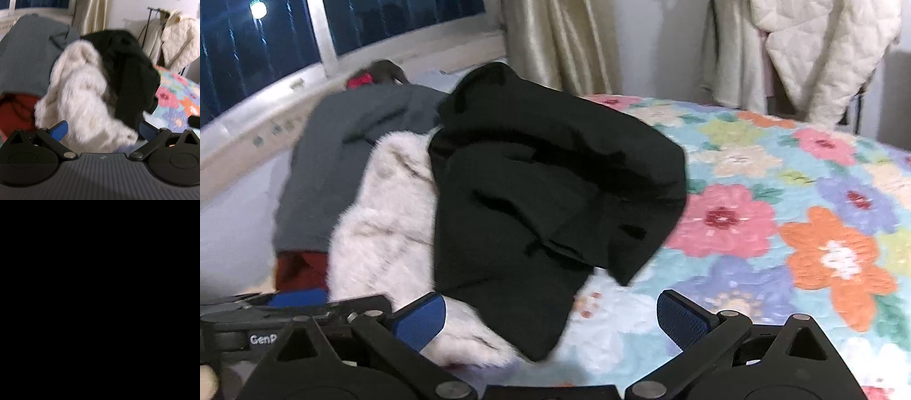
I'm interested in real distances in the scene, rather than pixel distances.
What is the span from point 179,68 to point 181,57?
0.331 ft

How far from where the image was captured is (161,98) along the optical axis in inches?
16.34

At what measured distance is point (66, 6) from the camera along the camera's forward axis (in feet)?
2.888

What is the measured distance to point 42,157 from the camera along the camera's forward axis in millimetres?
55

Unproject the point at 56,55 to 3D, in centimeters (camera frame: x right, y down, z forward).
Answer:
(-10.2, -10.3, 24.1)

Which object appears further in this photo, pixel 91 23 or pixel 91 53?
pixel 91 23

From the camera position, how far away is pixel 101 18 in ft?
3.250

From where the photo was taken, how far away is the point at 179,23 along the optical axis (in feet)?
2.093

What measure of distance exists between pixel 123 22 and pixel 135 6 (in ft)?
0.926

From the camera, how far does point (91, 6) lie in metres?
0.797

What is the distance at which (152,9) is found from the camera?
0.759 metres

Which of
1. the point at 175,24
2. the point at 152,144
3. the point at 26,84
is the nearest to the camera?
the point at 152,144

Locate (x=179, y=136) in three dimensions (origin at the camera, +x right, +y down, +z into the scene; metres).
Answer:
(0.066, 0.031, 0.076)

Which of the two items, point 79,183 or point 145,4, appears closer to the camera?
point 79,183

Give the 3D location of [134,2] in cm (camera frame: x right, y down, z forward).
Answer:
(42.2, -120.0, 98.5)

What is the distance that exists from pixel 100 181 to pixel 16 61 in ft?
0.883

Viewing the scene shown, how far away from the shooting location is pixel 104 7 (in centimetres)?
90.9

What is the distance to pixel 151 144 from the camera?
71 millimetres

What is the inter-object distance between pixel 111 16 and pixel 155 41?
0.779 metres

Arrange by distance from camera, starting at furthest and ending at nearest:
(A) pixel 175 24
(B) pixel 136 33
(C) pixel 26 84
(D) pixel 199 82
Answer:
(B) pixel 136 33
(D) pixel 199 82
(A) pixel 175 24
(C) pixel 26 84

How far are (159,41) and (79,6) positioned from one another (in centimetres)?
79.8

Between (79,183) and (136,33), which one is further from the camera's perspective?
(136,33)
